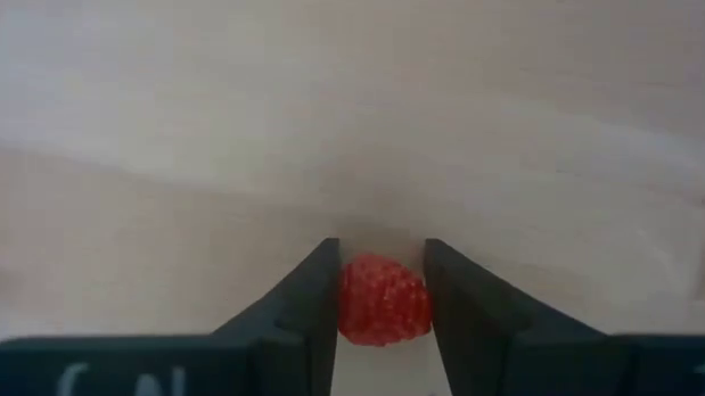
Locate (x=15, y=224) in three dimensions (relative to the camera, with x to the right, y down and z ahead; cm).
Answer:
(-11.0, 0.9, 11.9)

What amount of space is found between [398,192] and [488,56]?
0.052 meters

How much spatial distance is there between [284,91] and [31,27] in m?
0.085

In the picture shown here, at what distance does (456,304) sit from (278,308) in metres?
0.042

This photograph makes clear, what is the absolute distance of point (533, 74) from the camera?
0.380 feet

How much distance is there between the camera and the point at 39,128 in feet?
0.389

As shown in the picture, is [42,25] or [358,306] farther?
[42,25]

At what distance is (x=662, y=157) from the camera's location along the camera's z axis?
0.115 meters

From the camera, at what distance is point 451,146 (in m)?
0.116

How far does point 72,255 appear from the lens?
119mm

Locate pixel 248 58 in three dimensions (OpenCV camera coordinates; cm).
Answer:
(-3.3, -4.5, 11.7)

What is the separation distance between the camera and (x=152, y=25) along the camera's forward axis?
0.118m

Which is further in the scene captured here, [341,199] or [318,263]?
[341,199]

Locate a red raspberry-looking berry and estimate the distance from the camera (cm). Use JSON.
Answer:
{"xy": [383, 300], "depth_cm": 9.3}

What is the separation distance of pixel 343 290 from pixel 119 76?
0.326ft

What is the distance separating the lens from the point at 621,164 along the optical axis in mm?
115

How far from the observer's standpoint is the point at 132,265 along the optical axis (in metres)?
0.118
